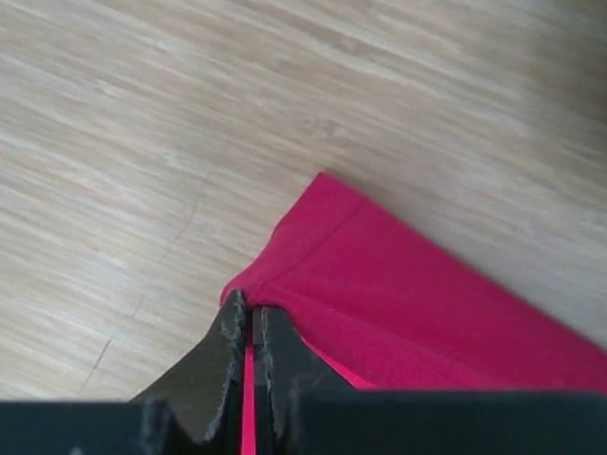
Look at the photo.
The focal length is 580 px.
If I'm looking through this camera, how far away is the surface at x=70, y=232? That's 24.7 cm.
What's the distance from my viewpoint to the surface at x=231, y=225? 24.4 cm.
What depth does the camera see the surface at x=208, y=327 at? Around 25.0 cm.
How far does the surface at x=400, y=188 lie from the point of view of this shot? Maybe 23.9 cm.
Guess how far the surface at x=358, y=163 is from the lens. 23.9 cm or so.
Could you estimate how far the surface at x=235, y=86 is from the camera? 23.6 cm from the camera.
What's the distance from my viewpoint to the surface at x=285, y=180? The camera is 24.1 cm from the surface at x=285, y=180.
